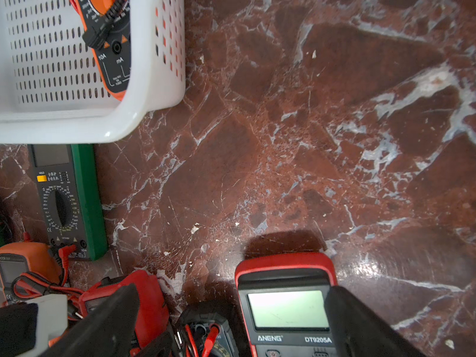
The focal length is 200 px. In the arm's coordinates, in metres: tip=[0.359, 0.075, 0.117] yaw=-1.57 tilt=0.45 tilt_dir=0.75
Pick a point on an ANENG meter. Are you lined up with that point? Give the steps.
ANENG meter: at (285, 284)
Where the gripper would land: (266, 218)
Error right in the picture ≈ 0.022 m
Error up in the picture ≈ -0.041 m
Picture right, in the arm's axes = (cos(yaw), sin(yaw)) = (cos(-1.57), sin(-1.57)) = (0.001, -1.000)
Picture up, in the arm's axes = (-sin(yaw), cos(yaw)) = (1.000, 0.001)
Move = error right × picture right + error up × picture up = 0.022 × (0.001, -1.000) + (-0.041) × (1.000, 0.001) = (-0.041, -0.022) m
Goal = tip + move = (0.359, 0.075) + (-0.041, -0.022) = (0.318, 0.053) m
Distance to move = √((-0.041)² + (-0.022)²) = 0.047 m
Lined up (within 0.02 m)? 0.047 ≥ 0.02, so no
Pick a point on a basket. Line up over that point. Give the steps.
Basket: at (29, 93)
Where the gripper would land: (266, 218)
Error right in the picture ≈ -0.319 m
Error up in the picture ≈ 0.130 m
Picture right, in the arm's axes = (cos(yaw), sin(yaw)) = (cos(-1.57), sin(-1.57)) = (0.001, -1.000)
Picture up, in the arm's axes = (-sin(yaw), cos(yaw)) = (1.000, 0.001)
Move = error right × picture right + error up × picture up = -0.319 × (0.001, -1.000) + 0.130 × (1.000, 0.001) = (0.130, 0.319) m
Goal = tip + move = (0.359, 0.075) + (0.130, 0.319) = (0.489, 0.394) m
Distance to move = √(0.130² + 0.319²) = 0.344 m
Lined up before the move (within 0.02 m)? 0.344 ≥ 0.02, so no
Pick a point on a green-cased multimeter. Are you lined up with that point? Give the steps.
Green-cased multimeter: at (63, 164)
Where the gripper would land: (266, 218)
Error right in the picture ≈ -0.238 m
Error up in the picture ≈ 0.045 m
Picture right, in the arm's axes = (cos(yaw), sin(yaw)) = (cos(-1.57), sin(-1.57)) = (0.001, -1.000)
Picture up, in the arm's axes = (-sin(yaw), cos(yaw)) = (1.000, 0.001)
Move = error right × picture right + error up × picture up = -0.238 × (0.001, -1.000) + 0.045 × (1.000, 0.001) = (0.045, 0.238) m
Goal = tip + move = (0.359, 0.075) + (0.045, 0.238) = (0.404, 0.313) m
Distance to move = √(0.045² + 0.238²) = 0.242 m
Lined up (within 0.02 m)? 0.242 ≥ 0.02, so no
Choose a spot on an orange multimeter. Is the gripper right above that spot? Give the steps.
Orange multimeter: at (19, 257)
Where the gripper would land: (266, 218)
Error right in the picture ≈ -0.317 m
Error up in the picture ≈ -0.072 m
Picture right, in the arm's axes = (cos(yaw), sin(yaw)) = (cos(-1.57), sin(-1.57)) = (0.001, -1.000)
Picture up, in the arm's axes = (-sin(yaw), cos(yaw)) = (1.000, 0.001)
Move = error right × picture right + error up × picture up = -0.317 × (0.001, -1.000) + (-0.072) × (1.000, 0.001) = (-0.072, 0.317) m
Goal = tip + move = (0.359, 0.075) + (-0.072, 0.317) = (0.287, 0.392) m
Distance to move = √((-0.072)² + 0.317²) = 0.325 m
Lined up (within 0.02 m)? 0.325 ≥ 0.02, so no
